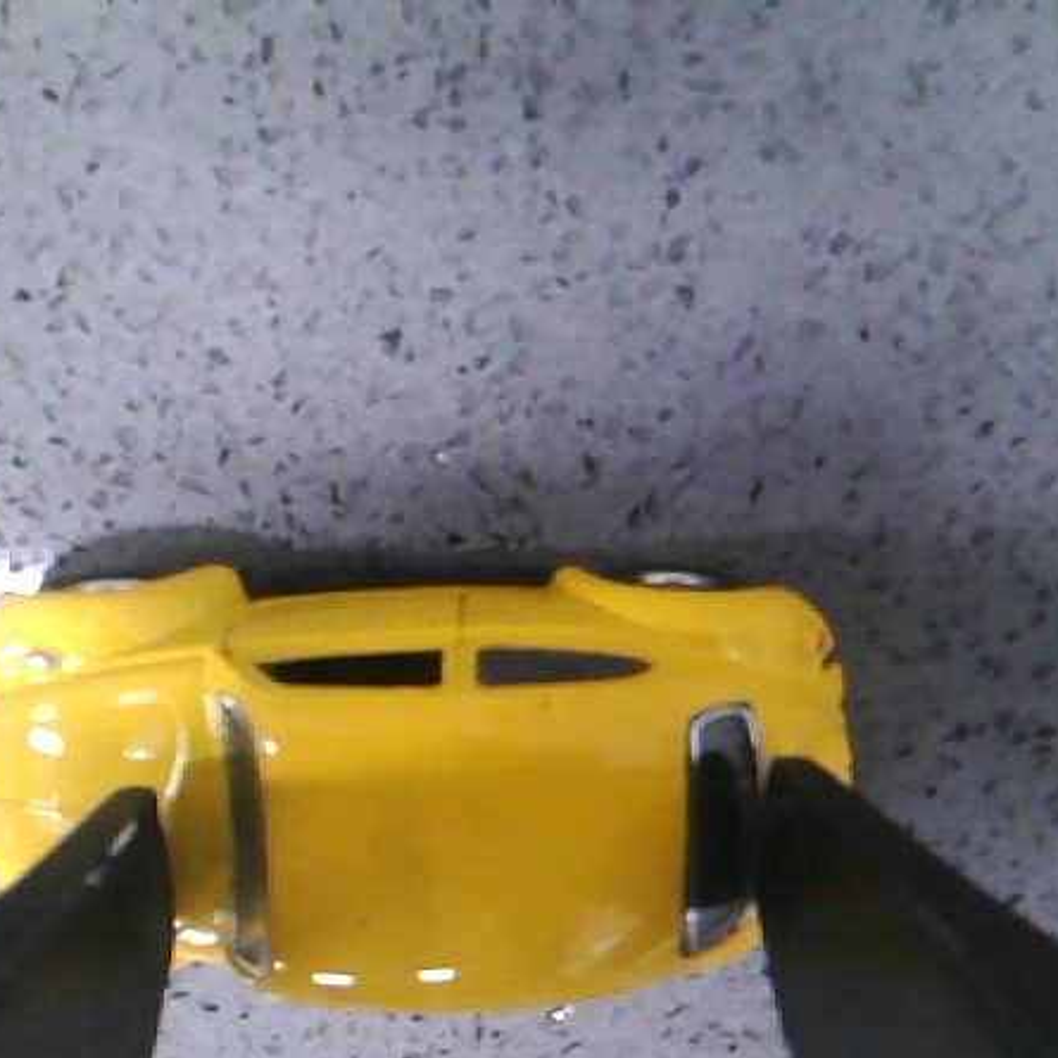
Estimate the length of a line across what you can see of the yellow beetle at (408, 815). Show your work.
Actual span: about 4.4 cm
Opposite edges: (408, 588), (408, 1009)
Span in pixels = 1009 - 588 = 421 px
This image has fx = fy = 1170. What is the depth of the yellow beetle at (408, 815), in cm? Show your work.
Depth = focal length * actual span / span in pixels = 1170 * 4.4 / 421 = 12.2 cm
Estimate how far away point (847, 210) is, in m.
0.143
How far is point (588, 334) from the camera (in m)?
0.145
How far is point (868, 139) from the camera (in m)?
0.142
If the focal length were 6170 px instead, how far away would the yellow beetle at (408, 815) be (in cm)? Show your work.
Depth = focal length * actual span / span in pixels = 6170 * 4.4 / 421 = 64.5 cm
